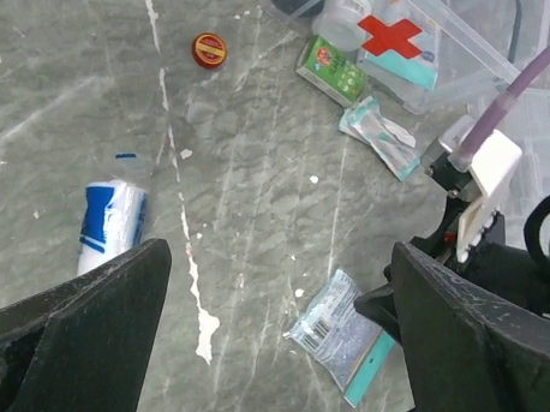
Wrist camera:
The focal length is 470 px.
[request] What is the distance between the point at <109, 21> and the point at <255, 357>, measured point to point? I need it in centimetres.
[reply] 26 cm
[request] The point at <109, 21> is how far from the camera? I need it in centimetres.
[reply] 33 cm
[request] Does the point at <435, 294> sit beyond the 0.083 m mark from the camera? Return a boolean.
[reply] true
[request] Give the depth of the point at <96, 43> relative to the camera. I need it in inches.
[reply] 13 in
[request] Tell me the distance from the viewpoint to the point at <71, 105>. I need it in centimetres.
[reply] 31 cm
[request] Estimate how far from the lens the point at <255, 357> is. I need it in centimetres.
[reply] 36 cm
